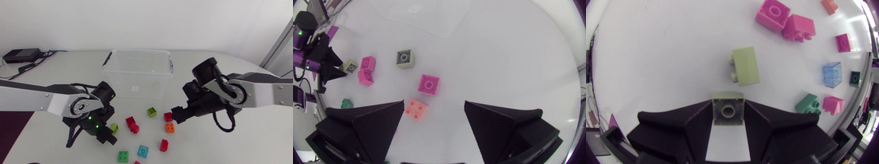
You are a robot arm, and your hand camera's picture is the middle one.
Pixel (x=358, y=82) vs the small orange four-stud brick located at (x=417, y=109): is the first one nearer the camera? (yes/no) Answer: No.
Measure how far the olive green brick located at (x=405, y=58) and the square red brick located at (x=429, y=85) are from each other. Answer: 7.0 cm.
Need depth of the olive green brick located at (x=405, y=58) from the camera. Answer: 18.7 cm.
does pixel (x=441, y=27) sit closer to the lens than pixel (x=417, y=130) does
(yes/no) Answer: No.
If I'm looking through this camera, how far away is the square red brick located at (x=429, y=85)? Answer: 17.5 cm.
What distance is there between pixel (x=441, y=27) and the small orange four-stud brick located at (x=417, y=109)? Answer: 18.6 cm.
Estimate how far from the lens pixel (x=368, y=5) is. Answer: 30.2 cm.
